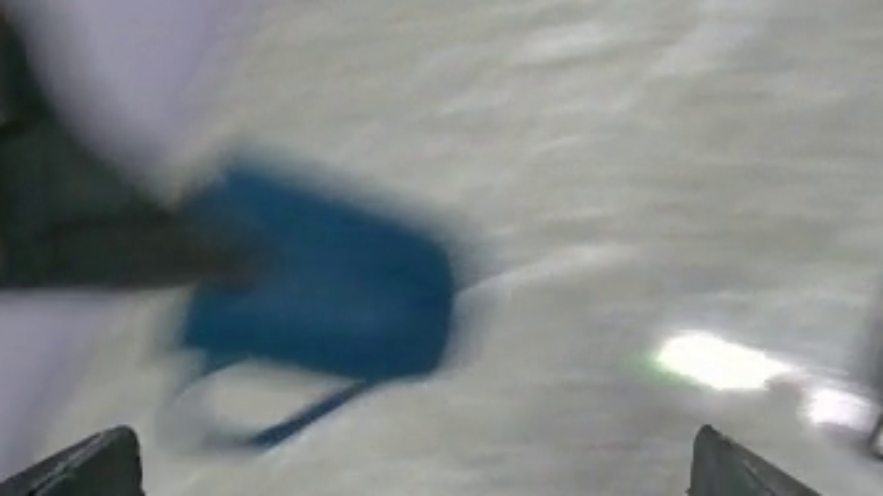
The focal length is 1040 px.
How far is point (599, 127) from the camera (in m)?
0.567
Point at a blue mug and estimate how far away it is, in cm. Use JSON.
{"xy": [349, 302], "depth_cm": 37.6}
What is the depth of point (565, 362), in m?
0.531
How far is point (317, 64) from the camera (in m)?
0.770
